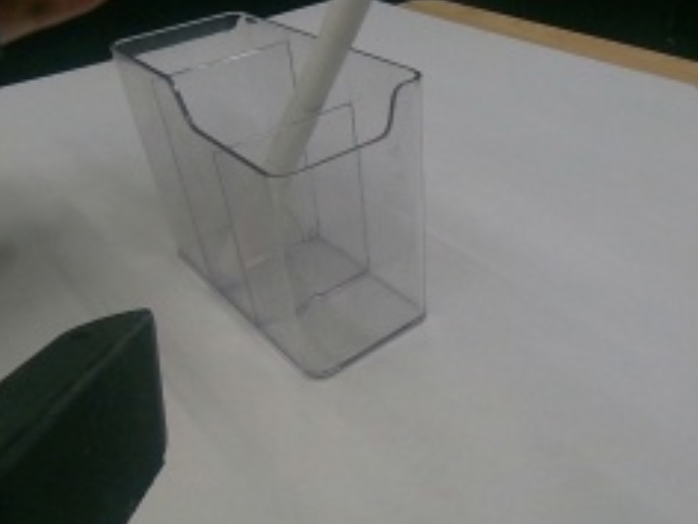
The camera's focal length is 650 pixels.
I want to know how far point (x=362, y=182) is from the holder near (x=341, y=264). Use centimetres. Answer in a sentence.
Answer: Point (x=362, y=182) and the holder near (x=341, y=264) are 3.1 cm apart.
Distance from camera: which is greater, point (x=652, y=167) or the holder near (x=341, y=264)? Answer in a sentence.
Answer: Ranking point (x=652, y=167) and the holder near (x=341, y=264) by depth, the farther comes out as point (x=652, y=167).
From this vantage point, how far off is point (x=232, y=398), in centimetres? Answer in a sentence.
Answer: The distance between the lens and point (x=232, y=398) is 24.0 cm.
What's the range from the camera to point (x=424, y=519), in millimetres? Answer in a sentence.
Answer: Point (x=424, y=519) sits 191 mm from the camera.
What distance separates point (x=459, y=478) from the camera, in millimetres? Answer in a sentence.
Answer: Point (x=459, y=478) lies at roughly 202 mm from the camera.
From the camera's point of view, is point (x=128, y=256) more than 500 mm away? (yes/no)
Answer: no
